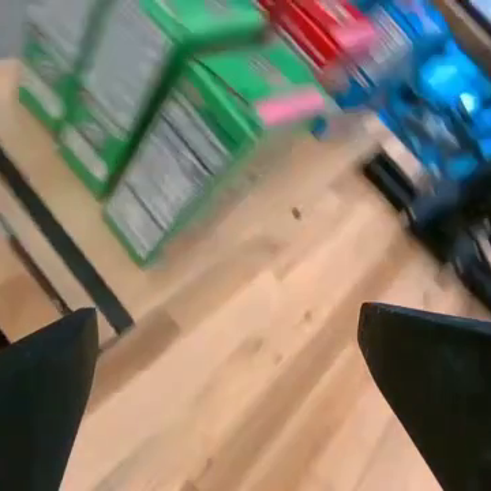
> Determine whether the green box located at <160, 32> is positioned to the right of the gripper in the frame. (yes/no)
no
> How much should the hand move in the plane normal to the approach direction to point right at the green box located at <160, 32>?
2.2 cm left and 7.8 cm up
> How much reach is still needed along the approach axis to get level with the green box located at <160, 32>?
around 10.9 cm
